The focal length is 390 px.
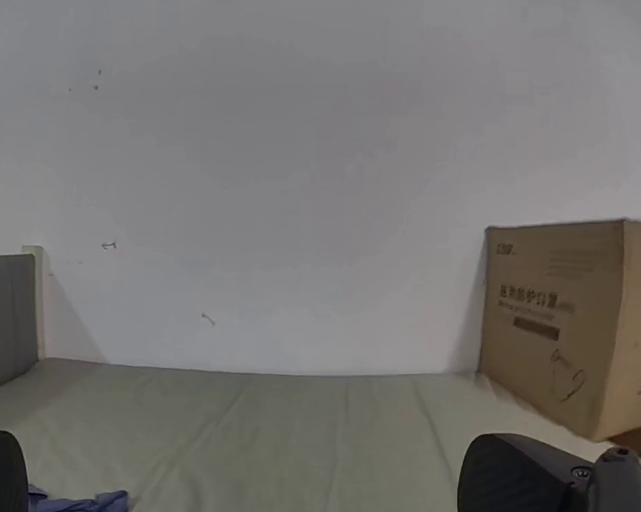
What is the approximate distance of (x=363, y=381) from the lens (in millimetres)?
1137

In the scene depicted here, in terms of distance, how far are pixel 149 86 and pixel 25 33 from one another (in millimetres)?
621

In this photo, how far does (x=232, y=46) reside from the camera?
1136 mm

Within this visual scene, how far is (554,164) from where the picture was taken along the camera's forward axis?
4.326 ft

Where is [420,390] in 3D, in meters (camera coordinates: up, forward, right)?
(-0.385, 1.070, 0.299)

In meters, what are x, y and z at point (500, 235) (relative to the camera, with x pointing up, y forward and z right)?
(0.065, 1.204, 0.594)

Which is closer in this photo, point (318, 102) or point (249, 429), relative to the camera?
point (249, 429)

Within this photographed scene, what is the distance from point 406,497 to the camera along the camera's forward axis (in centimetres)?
55.4

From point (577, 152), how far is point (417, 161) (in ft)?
2.425

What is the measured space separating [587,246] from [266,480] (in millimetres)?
849

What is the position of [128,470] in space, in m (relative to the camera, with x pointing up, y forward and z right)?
(-0.376, 0.545, -0.314)

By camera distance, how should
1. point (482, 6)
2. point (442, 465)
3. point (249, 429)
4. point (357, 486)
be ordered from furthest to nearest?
point (482, 6)
point (249, 429)
point (442, 465)
point (357, 486)

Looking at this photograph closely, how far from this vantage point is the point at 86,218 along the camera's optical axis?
108.4 cm

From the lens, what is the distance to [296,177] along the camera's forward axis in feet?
3.878

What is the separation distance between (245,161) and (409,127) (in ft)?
1.805

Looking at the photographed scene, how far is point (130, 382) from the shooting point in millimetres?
961

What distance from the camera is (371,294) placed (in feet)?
4.031

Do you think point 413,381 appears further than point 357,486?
Yes

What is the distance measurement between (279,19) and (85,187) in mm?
868

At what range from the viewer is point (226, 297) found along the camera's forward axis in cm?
116.2

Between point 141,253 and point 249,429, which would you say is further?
point 141,253

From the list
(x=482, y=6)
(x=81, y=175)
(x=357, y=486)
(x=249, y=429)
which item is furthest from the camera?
(x=482, y=6)

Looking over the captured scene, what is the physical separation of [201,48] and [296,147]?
1.547 ft
